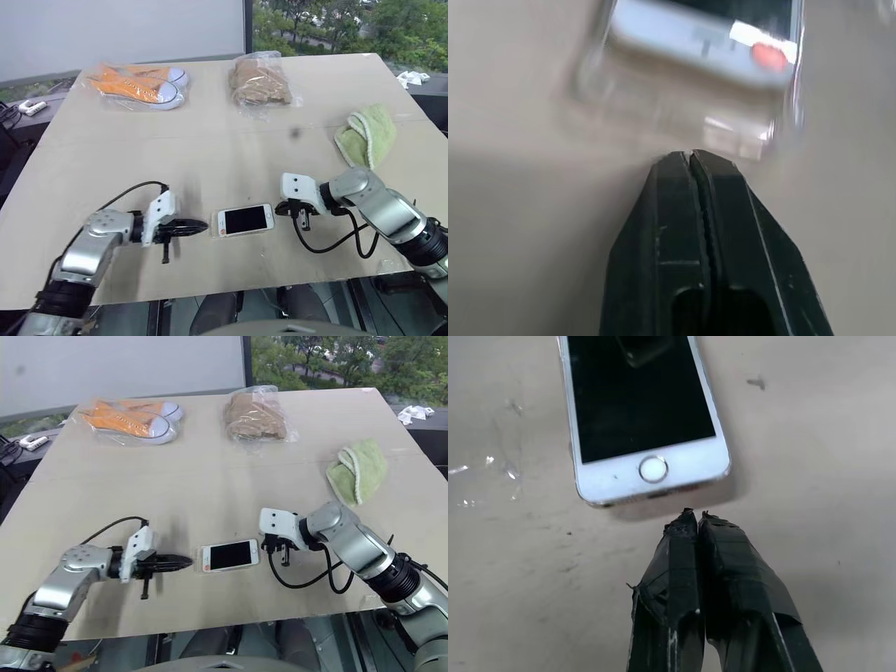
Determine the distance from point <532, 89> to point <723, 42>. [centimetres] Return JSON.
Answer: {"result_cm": 5.3}
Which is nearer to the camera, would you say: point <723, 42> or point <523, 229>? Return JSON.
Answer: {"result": "point <523, 229>"}
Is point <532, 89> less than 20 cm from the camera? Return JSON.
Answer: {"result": true}
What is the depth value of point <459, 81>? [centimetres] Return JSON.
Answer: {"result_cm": 9.5}
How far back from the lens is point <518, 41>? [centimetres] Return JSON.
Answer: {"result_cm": 10.3}
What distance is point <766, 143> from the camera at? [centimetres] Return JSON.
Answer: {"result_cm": 10.8}
